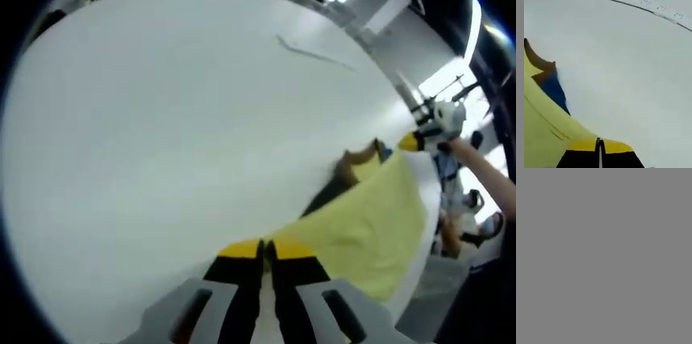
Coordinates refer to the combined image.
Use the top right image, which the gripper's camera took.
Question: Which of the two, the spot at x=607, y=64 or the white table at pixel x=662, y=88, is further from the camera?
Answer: spot at x=607, y=64

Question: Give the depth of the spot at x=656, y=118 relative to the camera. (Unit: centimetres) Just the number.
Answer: 13.0

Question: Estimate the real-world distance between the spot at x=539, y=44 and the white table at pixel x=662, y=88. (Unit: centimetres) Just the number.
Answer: 23.4

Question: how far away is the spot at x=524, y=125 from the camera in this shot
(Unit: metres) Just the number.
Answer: 0.137

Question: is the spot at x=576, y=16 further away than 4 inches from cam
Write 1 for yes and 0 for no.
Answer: 1

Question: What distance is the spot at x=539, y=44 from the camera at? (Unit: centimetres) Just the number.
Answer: 22.1

